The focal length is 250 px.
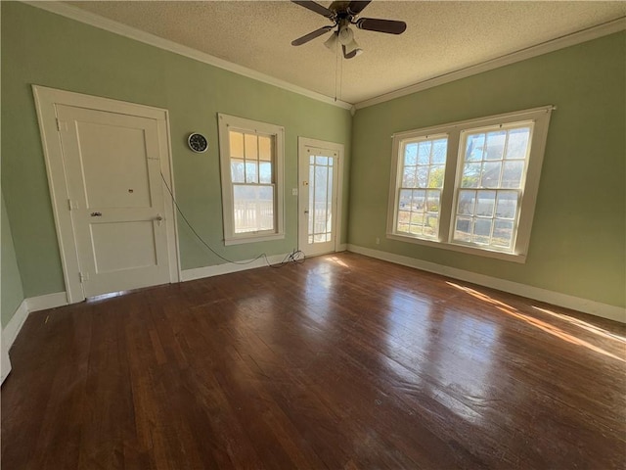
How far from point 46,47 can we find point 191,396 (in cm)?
341

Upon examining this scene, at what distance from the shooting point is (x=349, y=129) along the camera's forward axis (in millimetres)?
5105

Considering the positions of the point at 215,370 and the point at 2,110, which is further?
the point at 2,110

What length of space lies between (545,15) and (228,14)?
9.84 ft

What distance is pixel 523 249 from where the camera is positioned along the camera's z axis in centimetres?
319

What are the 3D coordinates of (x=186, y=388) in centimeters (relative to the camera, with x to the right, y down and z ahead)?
(-82, 99, 164)

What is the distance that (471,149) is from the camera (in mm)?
3578

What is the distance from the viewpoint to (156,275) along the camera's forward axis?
329cm

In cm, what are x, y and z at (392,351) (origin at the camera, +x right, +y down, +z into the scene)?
(65, 95, 207)

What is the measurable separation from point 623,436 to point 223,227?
4003 millimetres

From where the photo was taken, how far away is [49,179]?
100 inches

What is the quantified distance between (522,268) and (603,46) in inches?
95.9

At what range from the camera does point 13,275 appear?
2.34 meters

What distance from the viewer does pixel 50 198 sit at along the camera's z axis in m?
2.57

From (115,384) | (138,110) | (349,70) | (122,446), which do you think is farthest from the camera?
(349,70)

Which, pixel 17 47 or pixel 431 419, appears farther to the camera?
pixel 17 47

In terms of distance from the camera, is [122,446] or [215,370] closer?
[122,446]

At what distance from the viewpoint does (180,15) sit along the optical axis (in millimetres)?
2500

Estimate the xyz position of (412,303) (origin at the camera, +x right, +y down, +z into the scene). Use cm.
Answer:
(116, 79, 296)

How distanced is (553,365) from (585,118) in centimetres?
259

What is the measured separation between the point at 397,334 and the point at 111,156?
3538 millimetres

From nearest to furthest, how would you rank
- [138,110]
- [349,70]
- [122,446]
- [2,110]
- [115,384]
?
[122,446]
[115,384]
[2,110]
[138,110]
[349,70]

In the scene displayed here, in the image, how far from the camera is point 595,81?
2619 mm
